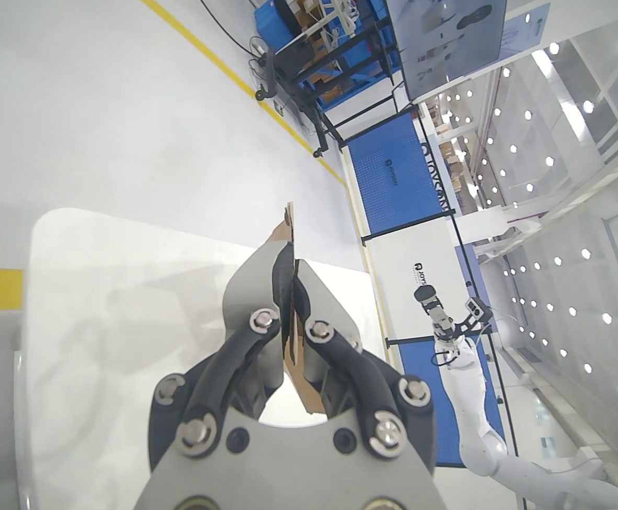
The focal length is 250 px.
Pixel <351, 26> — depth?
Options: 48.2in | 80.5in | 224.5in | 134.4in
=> 80.5in
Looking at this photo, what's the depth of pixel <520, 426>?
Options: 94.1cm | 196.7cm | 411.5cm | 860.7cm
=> 411.5cm
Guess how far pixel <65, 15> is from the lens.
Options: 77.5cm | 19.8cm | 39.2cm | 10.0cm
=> 77.5cm
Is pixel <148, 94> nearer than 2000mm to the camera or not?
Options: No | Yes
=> Yes
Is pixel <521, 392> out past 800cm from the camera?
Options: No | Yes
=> No
